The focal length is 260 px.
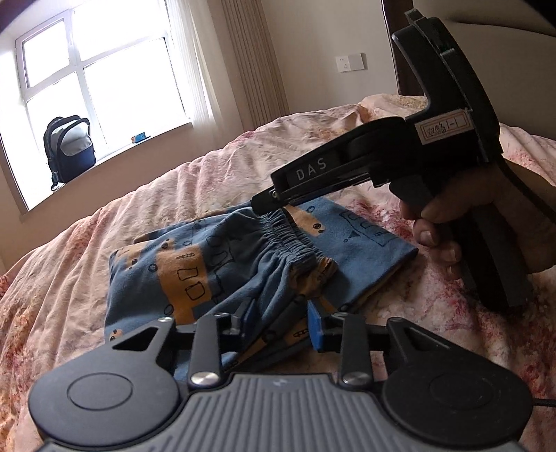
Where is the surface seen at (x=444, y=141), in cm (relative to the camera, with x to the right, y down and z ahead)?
(7.7, -4.7, 9.8)

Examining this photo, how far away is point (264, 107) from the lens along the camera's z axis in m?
1.469

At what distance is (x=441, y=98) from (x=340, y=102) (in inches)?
51.08

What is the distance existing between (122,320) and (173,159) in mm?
1513

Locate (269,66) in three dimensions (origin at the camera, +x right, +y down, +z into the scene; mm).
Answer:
(-75, -1103, 1360)

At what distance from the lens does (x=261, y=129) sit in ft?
1.544

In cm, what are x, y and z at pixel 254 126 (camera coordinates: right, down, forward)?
(-16.7, -71.0, 148.9)

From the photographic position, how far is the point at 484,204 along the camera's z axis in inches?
4.08

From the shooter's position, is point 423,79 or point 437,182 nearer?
point 423,79

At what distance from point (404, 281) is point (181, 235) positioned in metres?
0.189

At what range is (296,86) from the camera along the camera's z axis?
1.376m

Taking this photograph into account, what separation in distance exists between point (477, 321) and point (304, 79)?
1.530m

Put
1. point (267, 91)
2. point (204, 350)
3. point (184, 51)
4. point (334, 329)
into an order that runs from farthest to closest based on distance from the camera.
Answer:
point (267, 91) → point (184, 51) → point (334, 329) → point (204, 350)

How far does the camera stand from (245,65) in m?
1.291

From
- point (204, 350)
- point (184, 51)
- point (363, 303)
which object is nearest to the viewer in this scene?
point (204, 350)

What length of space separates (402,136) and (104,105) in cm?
239.4

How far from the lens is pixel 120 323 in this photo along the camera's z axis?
0.544 ft

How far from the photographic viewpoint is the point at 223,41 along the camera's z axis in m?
1.158

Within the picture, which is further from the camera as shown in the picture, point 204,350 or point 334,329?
point 334,329

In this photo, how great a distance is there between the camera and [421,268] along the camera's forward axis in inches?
6.71

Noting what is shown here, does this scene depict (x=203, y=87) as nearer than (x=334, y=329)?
No

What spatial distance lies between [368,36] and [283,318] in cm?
120.3

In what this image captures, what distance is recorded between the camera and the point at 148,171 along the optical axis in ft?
4.617
